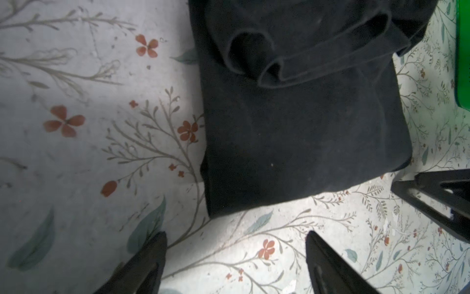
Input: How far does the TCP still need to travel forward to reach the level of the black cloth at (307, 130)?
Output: Approximately 1.7 inches
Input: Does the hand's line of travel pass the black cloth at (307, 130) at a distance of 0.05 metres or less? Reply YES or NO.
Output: NO
